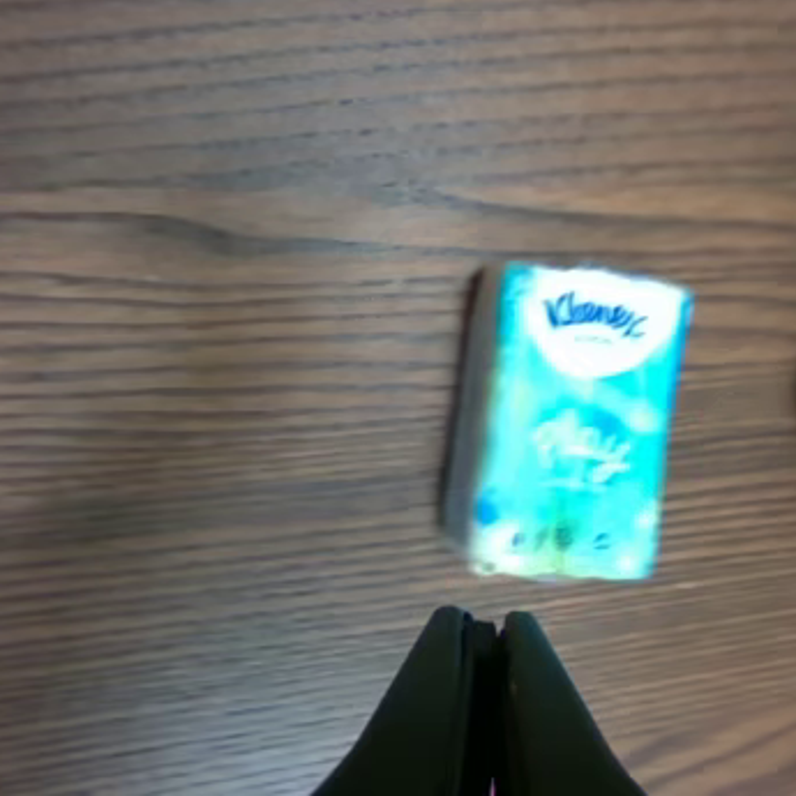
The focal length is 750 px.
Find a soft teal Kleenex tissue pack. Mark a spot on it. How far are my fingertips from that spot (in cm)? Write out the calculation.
Where the fingertips would meet: at (476, 647), depth ≈ 9.5 cm
Soft teal Kleenex tissue pack: at (577, 335), depth ≈ 16.6 cm
Forward = object depth − fingertip depth = 16.6 − 9.5 = 7.1 cm
Right of the fingertips ≈ 2.2 cm
Down from the fingertips ≈ -4.4 cm
Straight-line distance = √(forward² + right² + down²) = √(7.1² + 2.2² + (-4.4)²) = 8.6 cm
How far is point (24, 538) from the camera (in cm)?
17.5
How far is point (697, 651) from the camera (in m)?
0.228
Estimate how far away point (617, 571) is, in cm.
18.2
